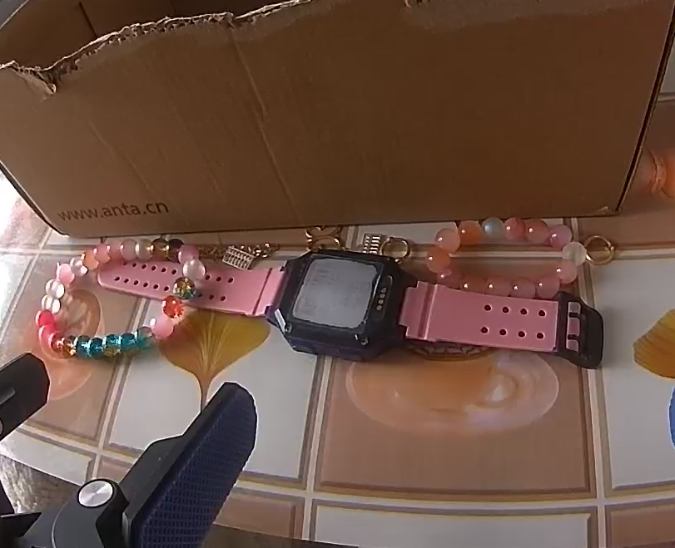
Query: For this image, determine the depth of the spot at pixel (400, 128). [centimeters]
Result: 17 cm
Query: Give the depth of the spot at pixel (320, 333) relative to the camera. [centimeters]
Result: 19 cm
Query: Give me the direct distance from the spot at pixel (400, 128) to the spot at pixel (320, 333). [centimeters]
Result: 8 cm
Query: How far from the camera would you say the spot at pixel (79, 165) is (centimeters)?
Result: 22 cm
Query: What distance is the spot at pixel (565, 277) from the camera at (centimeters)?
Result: 18 cm
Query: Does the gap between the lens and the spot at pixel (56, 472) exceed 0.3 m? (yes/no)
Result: no
